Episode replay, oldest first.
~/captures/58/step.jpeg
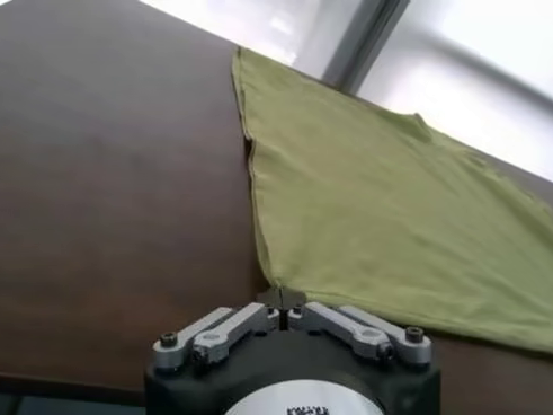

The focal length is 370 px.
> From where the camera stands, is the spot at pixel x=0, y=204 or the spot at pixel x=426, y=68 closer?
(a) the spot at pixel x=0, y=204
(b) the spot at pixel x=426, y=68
(a)
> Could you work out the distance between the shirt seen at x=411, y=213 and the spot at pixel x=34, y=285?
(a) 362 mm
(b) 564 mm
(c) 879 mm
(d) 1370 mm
(a)
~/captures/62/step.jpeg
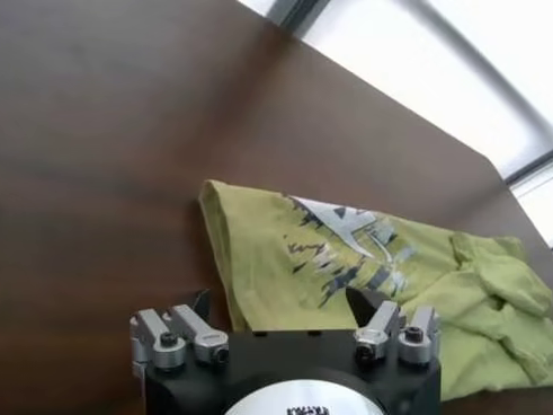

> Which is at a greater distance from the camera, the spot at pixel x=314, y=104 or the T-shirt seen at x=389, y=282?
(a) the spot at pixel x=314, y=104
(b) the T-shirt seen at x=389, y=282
(a)
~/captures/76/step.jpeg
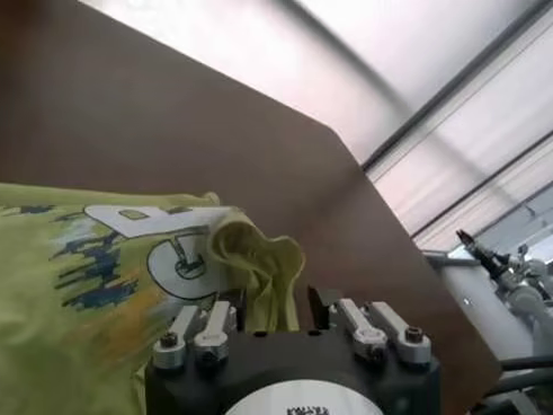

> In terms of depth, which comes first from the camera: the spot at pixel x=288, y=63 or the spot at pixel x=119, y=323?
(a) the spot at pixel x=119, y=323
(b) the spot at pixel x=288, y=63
(a)
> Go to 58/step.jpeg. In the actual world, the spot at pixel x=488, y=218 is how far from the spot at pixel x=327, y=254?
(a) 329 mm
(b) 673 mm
(a)
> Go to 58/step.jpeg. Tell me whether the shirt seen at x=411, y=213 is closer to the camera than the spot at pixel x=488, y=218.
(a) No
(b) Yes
(b)
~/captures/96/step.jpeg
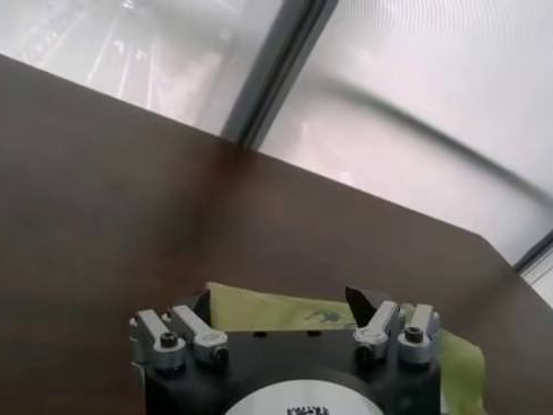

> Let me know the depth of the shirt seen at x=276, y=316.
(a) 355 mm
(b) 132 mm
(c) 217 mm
(a)
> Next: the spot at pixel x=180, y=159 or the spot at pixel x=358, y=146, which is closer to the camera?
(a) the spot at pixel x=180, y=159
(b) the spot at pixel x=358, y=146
(a)
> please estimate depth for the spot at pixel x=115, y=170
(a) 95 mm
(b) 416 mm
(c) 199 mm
(b)
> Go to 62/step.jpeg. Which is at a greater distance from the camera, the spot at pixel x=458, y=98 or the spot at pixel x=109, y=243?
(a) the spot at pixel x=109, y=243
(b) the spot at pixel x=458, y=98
(b)
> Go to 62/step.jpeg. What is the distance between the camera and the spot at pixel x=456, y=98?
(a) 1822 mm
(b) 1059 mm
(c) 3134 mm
(b)
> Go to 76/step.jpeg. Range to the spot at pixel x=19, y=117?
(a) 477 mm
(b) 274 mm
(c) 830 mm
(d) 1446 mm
(b)
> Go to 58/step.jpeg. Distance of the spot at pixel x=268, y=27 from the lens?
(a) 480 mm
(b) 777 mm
(b)
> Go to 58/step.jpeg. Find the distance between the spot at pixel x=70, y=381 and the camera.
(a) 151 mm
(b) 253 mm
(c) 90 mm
(a)
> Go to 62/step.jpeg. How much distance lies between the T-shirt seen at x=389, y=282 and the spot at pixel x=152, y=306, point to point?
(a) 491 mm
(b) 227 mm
(b)
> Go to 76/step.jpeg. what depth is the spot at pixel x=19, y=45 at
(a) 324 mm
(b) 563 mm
(a)
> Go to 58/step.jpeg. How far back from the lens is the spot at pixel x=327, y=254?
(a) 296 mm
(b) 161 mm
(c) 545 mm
(a)
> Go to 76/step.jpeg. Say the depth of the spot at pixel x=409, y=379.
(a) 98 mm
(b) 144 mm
(b)
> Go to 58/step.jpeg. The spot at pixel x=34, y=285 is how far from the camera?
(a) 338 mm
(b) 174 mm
(b)
